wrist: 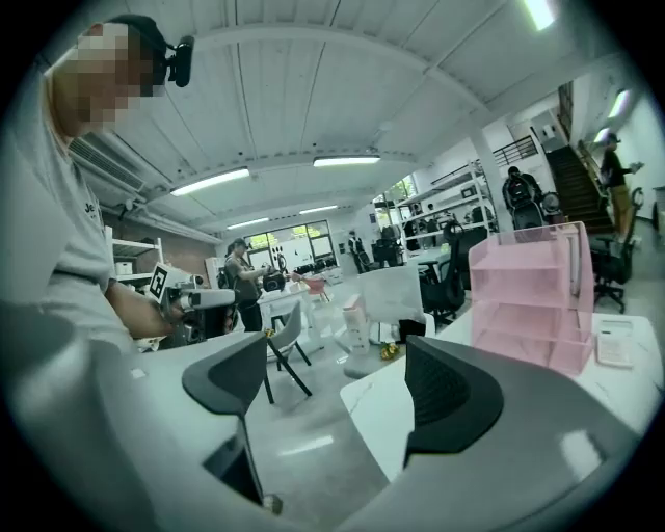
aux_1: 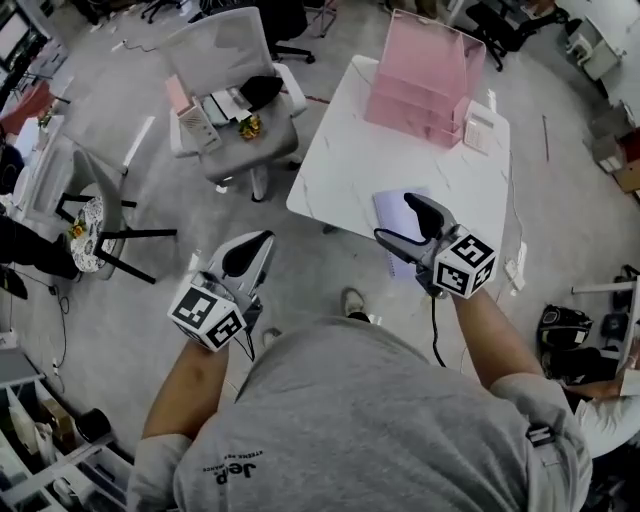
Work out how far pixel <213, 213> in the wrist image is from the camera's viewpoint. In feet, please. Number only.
11.3
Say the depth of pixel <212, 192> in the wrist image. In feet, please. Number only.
8.4
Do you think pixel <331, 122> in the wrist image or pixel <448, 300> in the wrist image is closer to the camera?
pixel <448, 300> in the wrist image
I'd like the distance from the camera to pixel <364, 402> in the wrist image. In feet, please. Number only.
0.9
